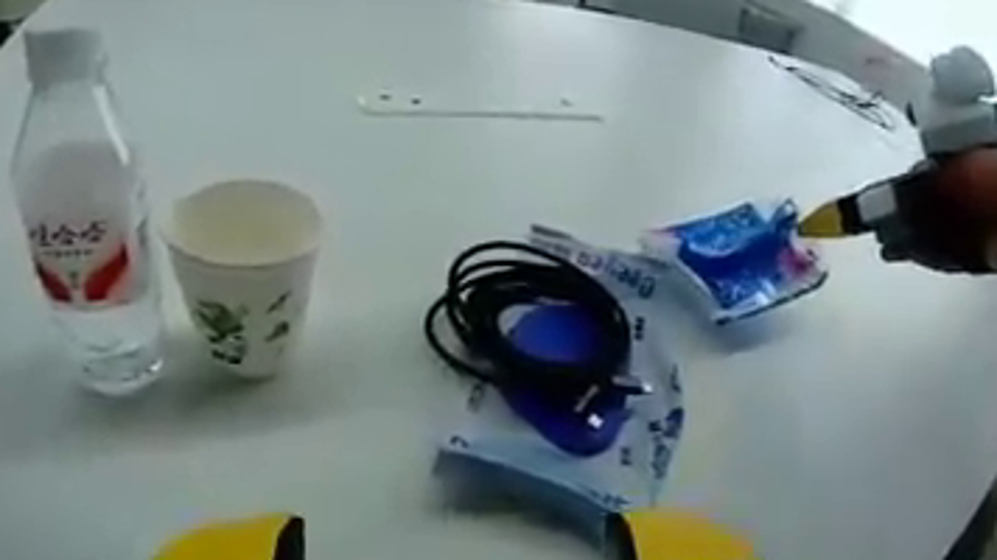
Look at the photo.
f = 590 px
Q1. left or right: which way does the paper cup go to reach the blue-and-white packet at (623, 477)?
A1. Right.

Q2. What should the robot do to move the blue-and-white packet at (623, 477) to where the blue tissue pack at (740, 264) is? Give the distances along the camera's left/right, up/down and forward/back.
A2. Right 4.8 in, then up 4.0 in, then forward 5.0 in.

Q3. Which is it in the photo: is the paper cup up or down from the blue-and-white packet?
A3. Up.

